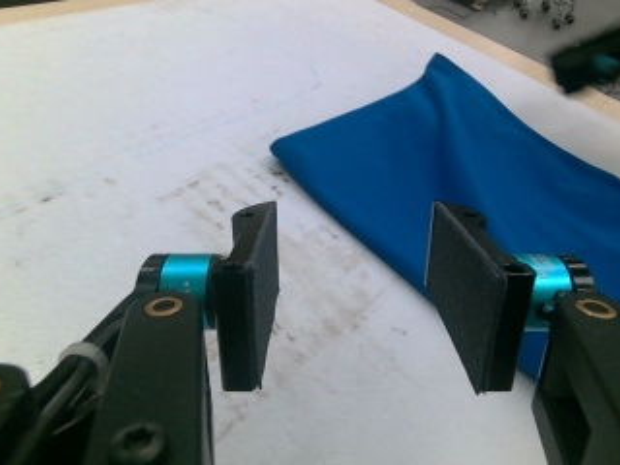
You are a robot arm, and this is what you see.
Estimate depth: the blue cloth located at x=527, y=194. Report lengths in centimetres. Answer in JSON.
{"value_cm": 27.5}
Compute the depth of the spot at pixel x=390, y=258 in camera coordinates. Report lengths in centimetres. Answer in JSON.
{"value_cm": 22.5}
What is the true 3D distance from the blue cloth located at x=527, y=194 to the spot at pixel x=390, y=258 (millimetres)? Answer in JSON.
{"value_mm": 120}
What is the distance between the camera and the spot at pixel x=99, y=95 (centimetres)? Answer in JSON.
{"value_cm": 29.3}
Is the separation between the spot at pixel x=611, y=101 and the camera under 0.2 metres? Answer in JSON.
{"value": false}
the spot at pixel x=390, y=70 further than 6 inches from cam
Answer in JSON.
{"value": true}
